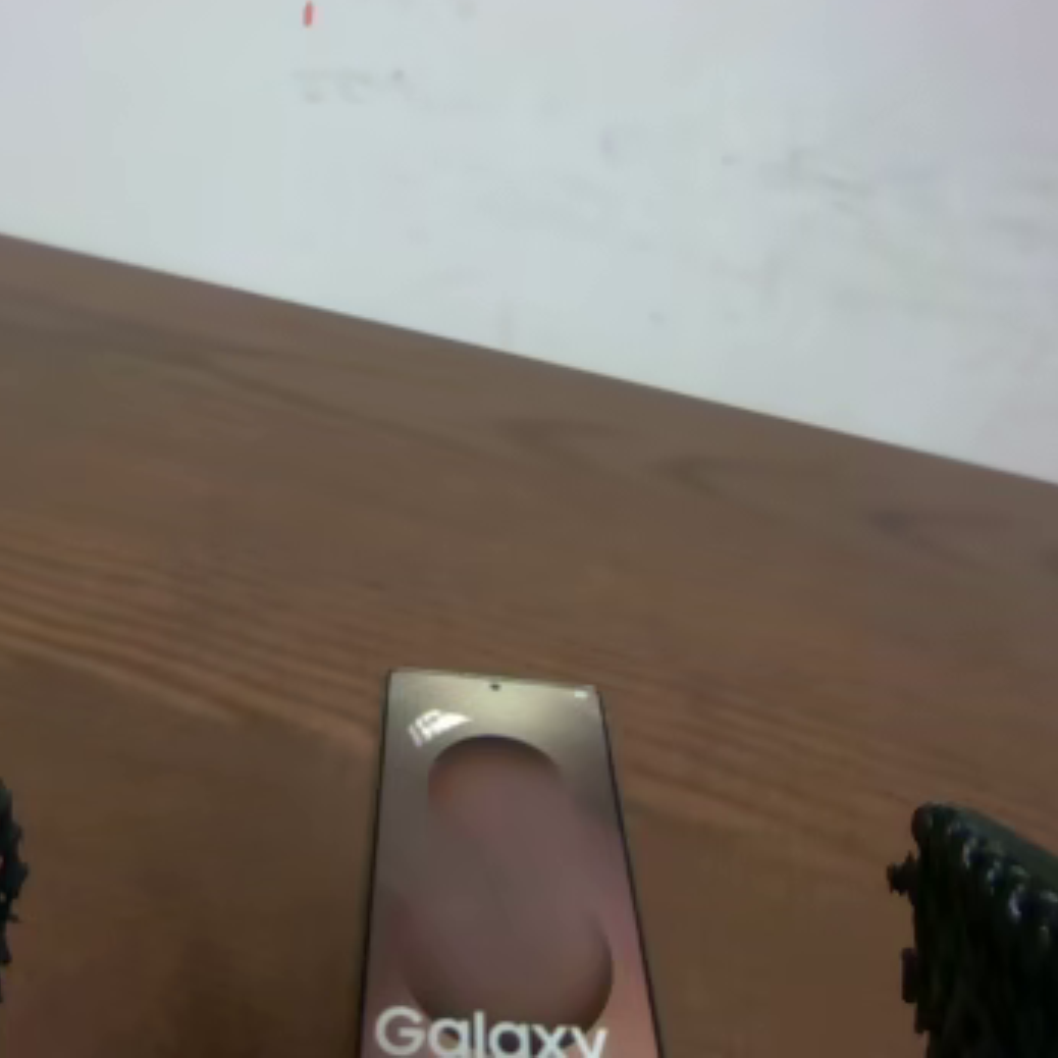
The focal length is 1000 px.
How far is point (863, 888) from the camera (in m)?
0.32
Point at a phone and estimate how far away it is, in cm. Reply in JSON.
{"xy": [509, 952], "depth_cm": 26.3}
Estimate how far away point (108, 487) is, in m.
0.42
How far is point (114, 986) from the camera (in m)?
0.24
